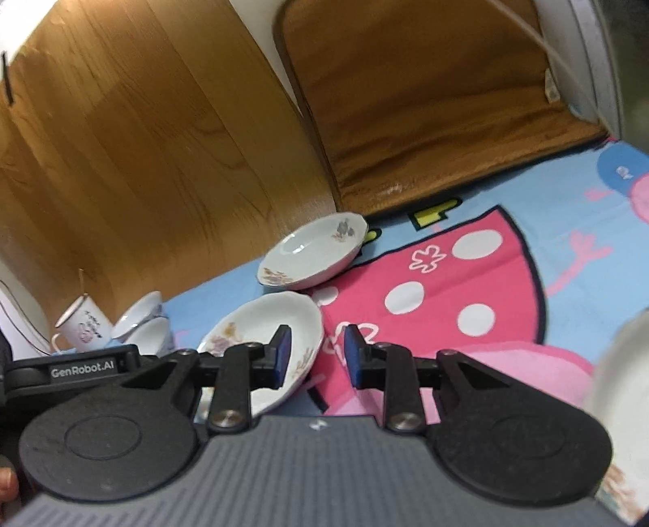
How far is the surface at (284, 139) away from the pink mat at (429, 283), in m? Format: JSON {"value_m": 0.266}
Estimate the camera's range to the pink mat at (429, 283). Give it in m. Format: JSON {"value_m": 0.197}
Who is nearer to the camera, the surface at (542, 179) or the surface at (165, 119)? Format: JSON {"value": "surface at (542, 179)"}
